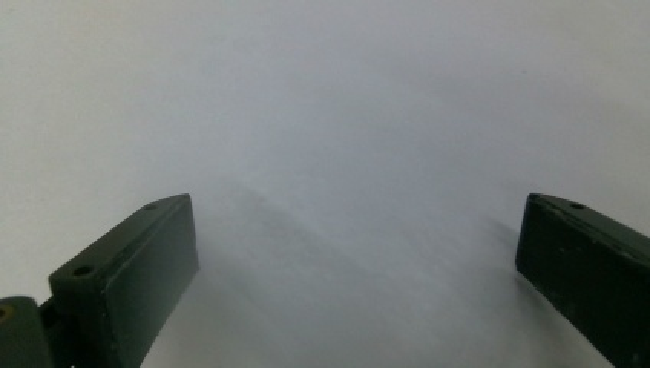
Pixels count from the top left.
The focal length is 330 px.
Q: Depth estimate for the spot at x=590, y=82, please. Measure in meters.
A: Roughly 0.12 meters from the viewpoint.
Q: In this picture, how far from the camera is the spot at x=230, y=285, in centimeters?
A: Approximately 11 centimeters.
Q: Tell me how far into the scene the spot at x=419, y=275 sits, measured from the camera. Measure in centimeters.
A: Depth: 10 centimeters.
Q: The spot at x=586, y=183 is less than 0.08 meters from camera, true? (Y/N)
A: N
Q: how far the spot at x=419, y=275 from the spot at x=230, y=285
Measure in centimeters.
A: Approximately 6 centimeters.
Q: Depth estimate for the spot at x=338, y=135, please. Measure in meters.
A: The spot at x=338, y=135 sits about 0.12 meters away.
